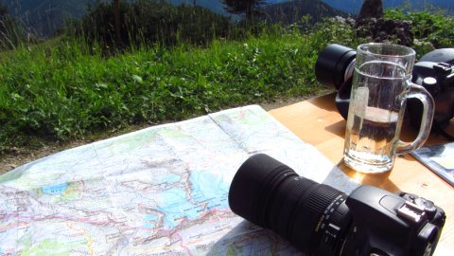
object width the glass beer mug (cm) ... 11.5
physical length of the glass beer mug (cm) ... 17.9
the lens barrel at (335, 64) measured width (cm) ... 7.4
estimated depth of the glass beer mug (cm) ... 86.7
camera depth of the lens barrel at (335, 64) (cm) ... 110.2
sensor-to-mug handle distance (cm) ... 85.6
